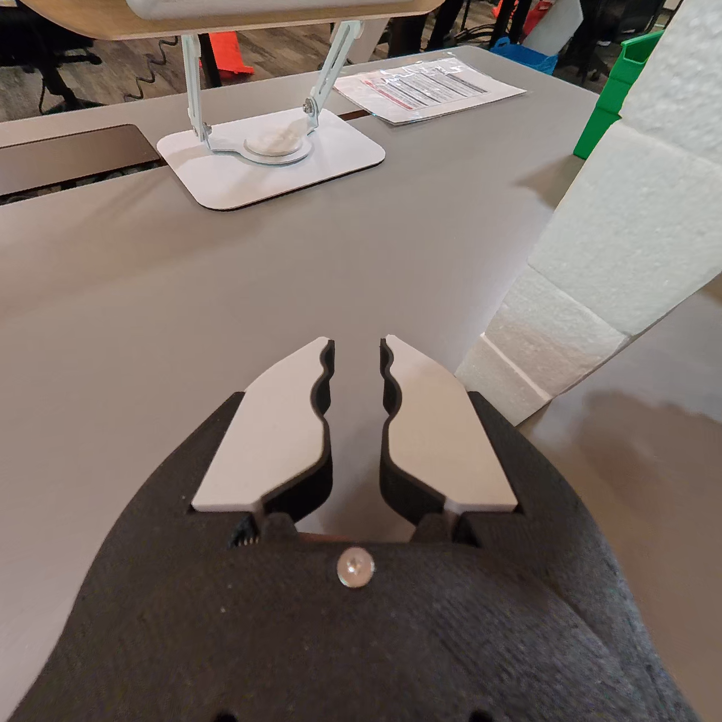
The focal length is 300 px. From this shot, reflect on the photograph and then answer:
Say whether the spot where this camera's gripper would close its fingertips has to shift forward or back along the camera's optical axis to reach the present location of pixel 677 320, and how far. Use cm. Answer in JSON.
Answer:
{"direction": "forward", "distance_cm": 10.7}

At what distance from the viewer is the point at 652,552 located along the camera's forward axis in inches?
6.31

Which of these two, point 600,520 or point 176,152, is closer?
point 600,520

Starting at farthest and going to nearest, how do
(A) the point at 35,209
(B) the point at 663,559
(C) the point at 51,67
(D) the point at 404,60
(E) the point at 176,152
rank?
(C) the point at 51,67 → (D) the point at 404,60 → (E) the point at 176,152 → (A) the point at 35,209 → (B) the point at 663,559

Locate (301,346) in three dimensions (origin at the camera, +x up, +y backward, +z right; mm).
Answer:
(10, -216, -43)

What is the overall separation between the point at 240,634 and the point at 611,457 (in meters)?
0.225

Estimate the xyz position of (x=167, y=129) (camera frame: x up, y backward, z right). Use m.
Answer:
(0.281, -0.367, -0.235)

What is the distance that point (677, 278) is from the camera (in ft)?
0.299

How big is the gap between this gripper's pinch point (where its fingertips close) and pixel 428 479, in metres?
0.086

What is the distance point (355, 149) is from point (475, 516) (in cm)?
41.6

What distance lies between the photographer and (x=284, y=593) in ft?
0.154

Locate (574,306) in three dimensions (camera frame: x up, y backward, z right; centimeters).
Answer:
(2.2, -12.0, 8.5)

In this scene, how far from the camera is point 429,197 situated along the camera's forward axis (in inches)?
12.84

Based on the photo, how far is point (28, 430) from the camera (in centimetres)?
17.2

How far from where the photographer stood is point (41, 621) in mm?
131

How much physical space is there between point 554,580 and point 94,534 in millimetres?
196

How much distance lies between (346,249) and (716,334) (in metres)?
0.313

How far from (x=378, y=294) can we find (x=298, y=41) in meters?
3.959

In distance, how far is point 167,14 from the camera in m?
0.178

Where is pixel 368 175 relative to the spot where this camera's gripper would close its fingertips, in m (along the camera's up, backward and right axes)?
(0.200, -0.198, 0.010)

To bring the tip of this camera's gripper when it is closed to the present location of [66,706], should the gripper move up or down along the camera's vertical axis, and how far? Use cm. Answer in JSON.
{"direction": "down", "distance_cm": 5.3}

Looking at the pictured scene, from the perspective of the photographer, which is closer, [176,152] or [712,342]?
[712,342]

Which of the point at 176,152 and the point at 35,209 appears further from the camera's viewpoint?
the point at 176,152

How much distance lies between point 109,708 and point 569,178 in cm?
50.8

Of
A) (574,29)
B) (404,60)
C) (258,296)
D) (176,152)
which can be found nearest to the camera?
(258,296)

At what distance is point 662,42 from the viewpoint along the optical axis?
75 mm

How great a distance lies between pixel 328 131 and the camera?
1.262 ft
